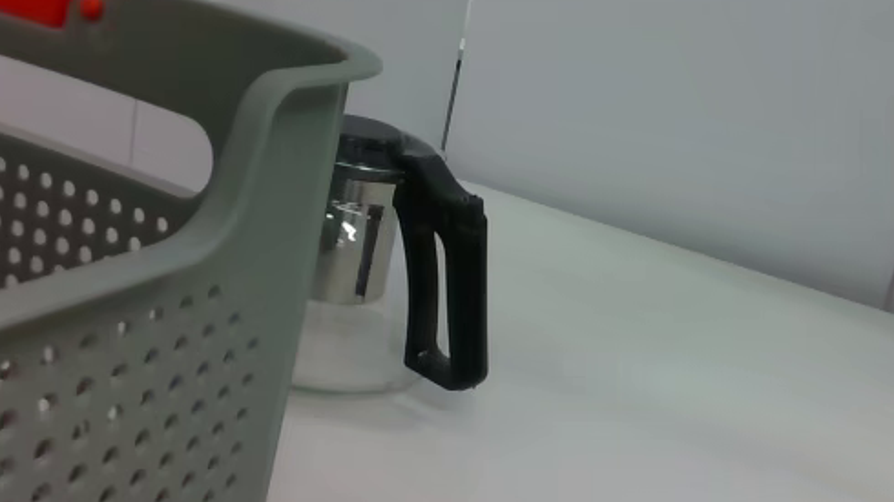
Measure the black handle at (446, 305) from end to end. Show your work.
Real size ~ 10.9 cm
Edges: (436, 154), (452, 388)
Apparent size = sqrt((452 - 436)**2 + (388 - 154)**2) = 235 px
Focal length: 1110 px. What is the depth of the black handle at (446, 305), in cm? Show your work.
Depth = focal length * real size / apparent size = 1110 * 10.9 / 235 = 51.5 cm
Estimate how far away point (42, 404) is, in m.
0.223
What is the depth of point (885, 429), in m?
0.634
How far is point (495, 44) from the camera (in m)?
0.931
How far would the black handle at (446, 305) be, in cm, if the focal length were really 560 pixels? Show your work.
Depth = focal length * real size / apparent size = 560 * 10.9 / 235 = 26.0 cm
